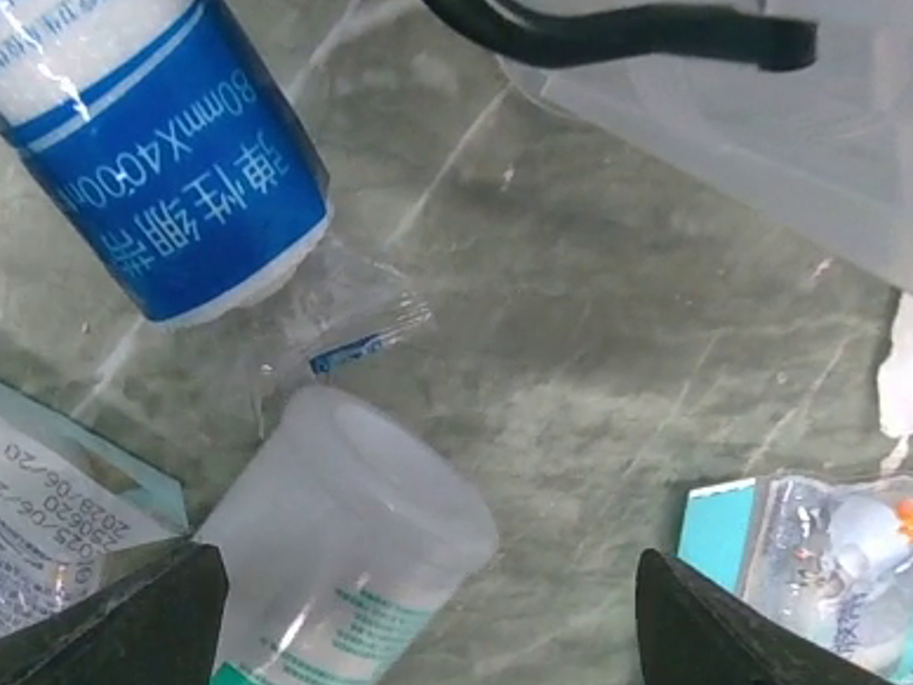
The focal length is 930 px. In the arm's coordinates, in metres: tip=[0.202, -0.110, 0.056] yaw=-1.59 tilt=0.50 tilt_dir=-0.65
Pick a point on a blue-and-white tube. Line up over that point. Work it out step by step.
Blue-and-white tube: pixel (118, 74)
Going straight down, the gripper lands at: (457, 547)
Gap right in the picture ≈ -0.042 m
Gap up in the picture ≈ 0.075 m
Picture right, in the arm's axes = (cos(yaw), sin(yaw)) = (cos(-1.59), sin(-1.59)) = (-0.019, -1.000)
Picture up, in the arm's axes = (-sin(yaw), cos(yaw)) = (1.000, -0.019)
Move = gap right × picture right + gap up × picture up = -0.042 × (-0.019, -1.000) + 0.075 × (1.000, -0.019) = (0.076, 0.041) m
New position = tip + move = (0.202, -0.110) + (0.076, 0.041) = (0.278, -0.069) m
Length of the move = √(0.076² + 0.041²) = 0.086 m
Lined up before the move (within 0.02 m)? 0.086 ≥ 0.02, so no
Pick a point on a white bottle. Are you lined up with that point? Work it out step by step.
White bottle: pixel (349, 533)
Going straight down, the gripper lands at: (457, 547)
Gap right in the picture ≈ -0.018 m
Gap up in the picture ≈ 0.007 m
Picture right, in the arm's axes = (cos(yaw), sin(yaw)) = (cos(-1.59), sin(-1.59)) = (-0.019, -1.000)
Picture up, in the arm's axes = (-sin(yaw), cos(yaw)) = (1.000, -0.019)
Move = gap right × picture right + gap up × picture up = -0.018 × (-0.019, -1.000) + 0.007 × (1.000, -0.019) = (0.007, 0.018) m
New position = tip + move = (0.202, -0.110) + (0.007, 0.018) = (0.209, -0.092) m
Length of the move = √(0.007² + 0.018²) = 0.019 m
Lined up (within 0.02 m)? 0.019 < 0.02, so yes
